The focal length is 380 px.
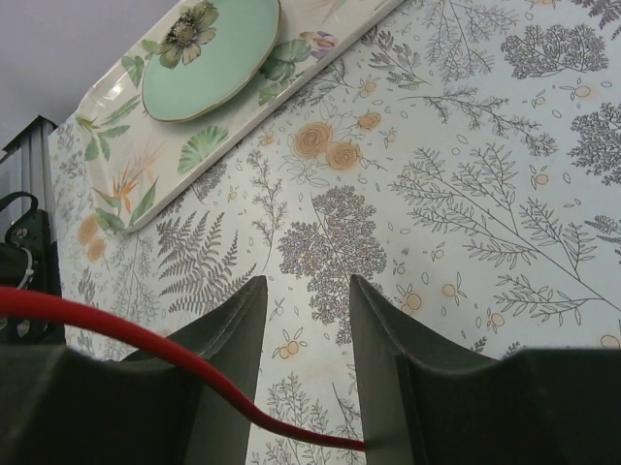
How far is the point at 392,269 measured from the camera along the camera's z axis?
275mm

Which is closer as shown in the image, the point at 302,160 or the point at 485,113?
the point at 485,113

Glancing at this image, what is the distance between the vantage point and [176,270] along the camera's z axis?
14.54 inches

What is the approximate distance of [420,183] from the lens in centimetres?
29.0

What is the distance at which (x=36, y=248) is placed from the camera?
1.595ft

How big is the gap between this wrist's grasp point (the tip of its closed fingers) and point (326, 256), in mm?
154

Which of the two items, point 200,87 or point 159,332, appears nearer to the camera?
point 159,332

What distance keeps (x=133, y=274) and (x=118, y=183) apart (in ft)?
0.436

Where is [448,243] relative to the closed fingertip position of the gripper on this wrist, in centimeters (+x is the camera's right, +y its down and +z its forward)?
(9.7, -1.4, 11.4)

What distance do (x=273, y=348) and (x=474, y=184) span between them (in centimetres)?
19.2

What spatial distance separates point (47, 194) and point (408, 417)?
631mm

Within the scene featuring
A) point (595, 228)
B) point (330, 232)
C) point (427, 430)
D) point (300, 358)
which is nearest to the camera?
point (427, 430)

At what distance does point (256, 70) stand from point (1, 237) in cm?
44.6

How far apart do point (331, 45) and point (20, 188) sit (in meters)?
0.529

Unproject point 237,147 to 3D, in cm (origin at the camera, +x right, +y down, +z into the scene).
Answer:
(-7.7, -9.3, 39.6)

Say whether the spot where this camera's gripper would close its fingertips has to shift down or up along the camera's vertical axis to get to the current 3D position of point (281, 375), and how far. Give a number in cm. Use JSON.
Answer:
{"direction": "down", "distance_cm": 8.4}

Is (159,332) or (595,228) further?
(159,332)

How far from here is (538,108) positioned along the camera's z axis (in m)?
0.271

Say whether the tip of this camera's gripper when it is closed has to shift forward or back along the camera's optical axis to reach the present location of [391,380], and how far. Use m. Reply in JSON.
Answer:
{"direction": "back", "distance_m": 0.077}

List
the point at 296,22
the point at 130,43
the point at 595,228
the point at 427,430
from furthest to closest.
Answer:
1. the point at 130,43
2. the point at 296,22
3. the point at 595,228
4. the point at 427,430

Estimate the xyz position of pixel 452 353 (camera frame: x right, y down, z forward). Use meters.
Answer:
(0.028, 0.023, 0.075)

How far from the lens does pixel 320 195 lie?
0.327m

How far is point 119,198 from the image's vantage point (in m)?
0.449

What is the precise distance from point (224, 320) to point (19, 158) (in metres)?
0.722

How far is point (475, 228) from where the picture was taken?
0.851 ft

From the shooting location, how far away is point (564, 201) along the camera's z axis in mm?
241

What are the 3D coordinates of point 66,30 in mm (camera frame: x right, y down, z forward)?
(-363, -307, 560)
